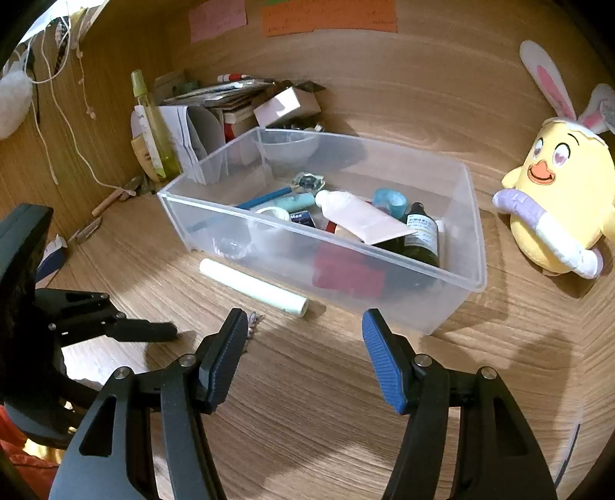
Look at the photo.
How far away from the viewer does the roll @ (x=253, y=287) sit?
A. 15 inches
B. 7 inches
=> B
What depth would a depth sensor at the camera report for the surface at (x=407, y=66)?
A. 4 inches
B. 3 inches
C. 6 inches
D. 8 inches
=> D
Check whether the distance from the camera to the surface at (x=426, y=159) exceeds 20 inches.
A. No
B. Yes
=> A
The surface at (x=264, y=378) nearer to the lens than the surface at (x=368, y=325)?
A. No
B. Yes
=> A
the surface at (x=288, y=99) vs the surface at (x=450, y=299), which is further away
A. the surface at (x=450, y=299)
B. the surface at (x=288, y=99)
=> B
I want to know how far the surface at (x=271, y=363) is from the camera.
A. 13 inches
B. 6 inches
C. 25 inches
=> B
